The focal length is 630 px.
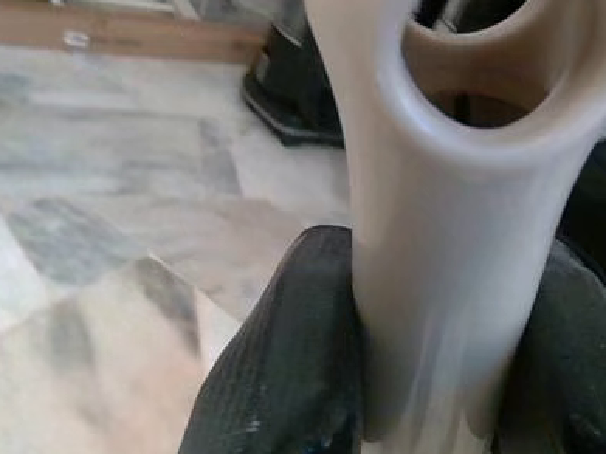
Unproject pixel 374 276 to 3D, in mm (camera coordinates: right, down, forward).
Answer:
(8, 5, 67)

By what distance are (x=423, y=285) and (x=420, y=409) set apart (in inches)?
0.86

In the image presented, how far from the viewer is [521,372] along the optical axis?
0.237 feet

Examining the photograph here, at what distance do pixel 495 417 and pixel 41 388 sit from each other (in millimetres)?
1020

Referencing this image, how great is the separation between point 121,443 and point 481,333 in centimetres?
98.7

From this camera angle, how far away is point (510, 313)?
0.218ft

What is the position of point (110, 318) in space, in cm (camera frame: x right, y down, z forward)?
(-32.3, 15.5, 111.7)

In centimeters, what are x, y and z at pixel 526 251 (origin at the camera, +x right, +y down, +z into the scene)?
(2.3, 0.3, 6.3)

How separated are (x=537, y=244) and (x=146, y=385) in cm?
104.5

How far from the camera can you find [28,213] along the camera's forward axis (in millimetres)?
1236

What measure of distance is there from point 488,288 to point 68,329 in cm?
110.2

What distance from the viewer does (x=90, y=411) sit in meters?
0.986

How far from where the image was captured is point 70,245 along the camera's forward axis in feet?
3.967

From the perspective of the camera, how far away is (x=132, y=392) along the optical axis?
1026mm

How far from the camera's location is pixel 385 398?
7.5 centimetres

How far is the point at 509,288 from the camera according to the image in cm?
6.4

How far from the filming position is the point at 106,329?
3.603 ft
